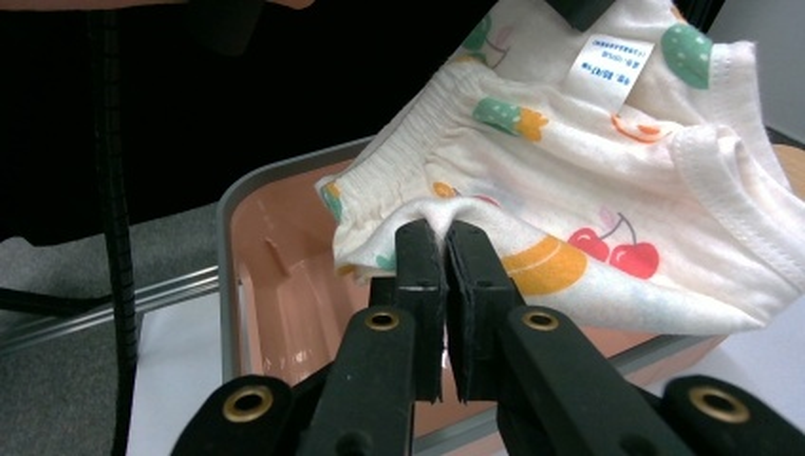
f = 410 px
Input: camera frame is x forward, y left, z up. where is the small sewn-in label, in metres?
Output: [0.146, -0.074, 0.059]
